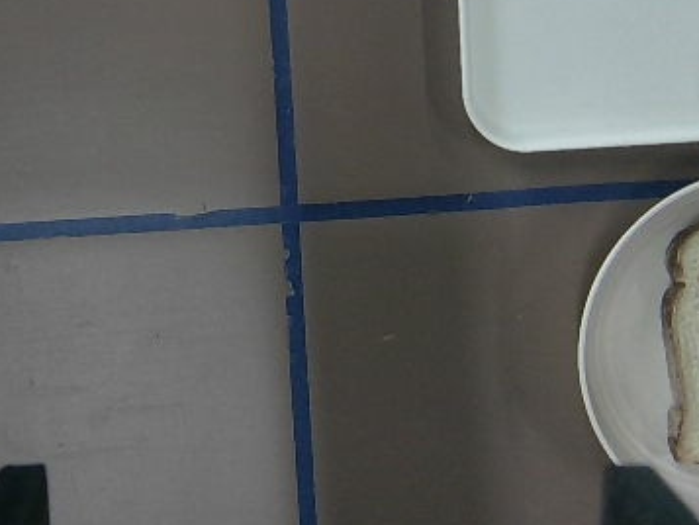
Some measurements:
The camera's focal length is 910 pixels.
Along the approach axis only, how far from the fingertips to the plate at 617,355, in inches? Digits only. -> 13.4
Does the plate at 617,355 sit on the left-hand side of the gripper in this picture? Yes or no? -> No
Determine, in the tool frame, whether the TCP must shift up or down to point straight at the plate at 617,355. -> down
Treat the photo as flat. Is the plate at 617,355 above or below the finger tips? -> Above
